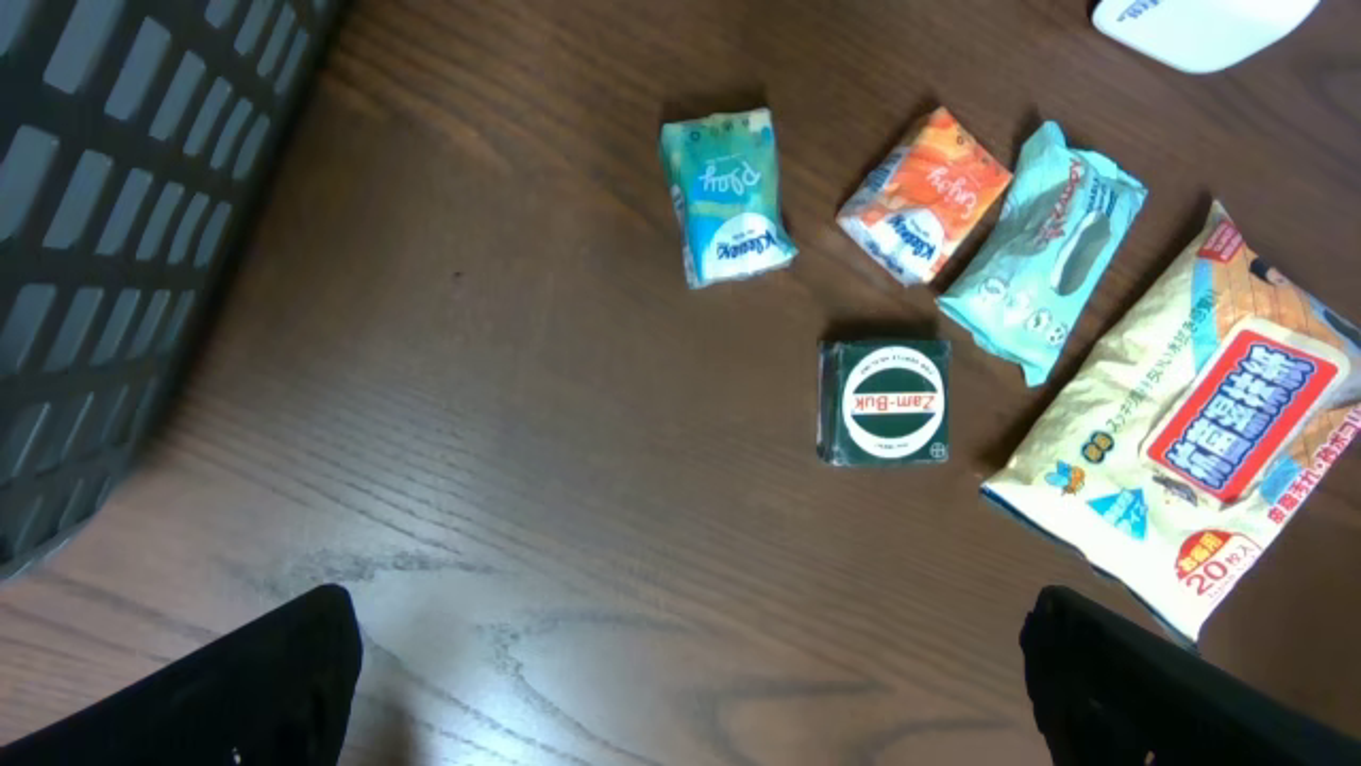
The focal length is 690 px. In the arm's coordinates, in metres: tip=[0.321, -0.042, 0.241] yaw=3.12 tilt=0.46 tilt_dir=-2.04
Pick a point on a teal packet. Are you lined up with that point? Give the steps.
Teal packet: pixel (1017, 296)
Going straight down, the gripper lands at: (576, 431)
Offset right in the picture ~ 0.213 m
Offset up in the picture ~ 0.068 m
Picture right, in the arm's axes = (cos(yaw), sin(yaw)) = (cos(3.12), sin(3.12)) = (-1.000, 0.022)
Picture up, in the arm's axes = (-sin(yaw), cos(yaw)) = (-0.022, -1.000)
Move = offset right * picture right + offset up * picture up = 0.213 * (-1.000, 0.022) + 0.068 * (-0.022, -1.000) = (-0.214, -0.063) m
Goal = tip + move = (0.321, -0.042) + (-0.214, -0.063) = (0.107, -0.105) m
Length of the move = sqrt((-0.214)**2 + (-0.063)**2) = 0.223 m
Lined up (within 0.02 m)? 0.223 >= 0.02, so no
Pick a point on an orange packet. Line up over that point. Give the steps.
Orange packet: pixel (938, 181)
Going straight down, the gripper lands at: (576, 431)
Offset right in the picture ~ 0.169 m
Offset up in the picture ~ 0.122 m
Picture right, in the arm's axes = (cos(yaw), sin(yaw)) = (cos(3.12), sin(3.12)) = (-1.000, 0.022)
Picture up, in the arm's axes = (-sin(yaw), cos(yaw)) = (-0.022, -1.000)
Move = offset right * picture right + offset up * picture up = 0.169 * (-1.000, 0.022) + 0.122 * (-0.022, -1.000) = (-0.172, -0.118) m
Goal = tip + move = (0.321, -0.042) + (-0.172, -0.118) = (0.149, -0.160) m
Length of the move = sqrt((-0.172)**2 + (-0.118)**2) = 0.209 m
Lined up already (within 0.02 m)? 0.209 >= 0.02, so no
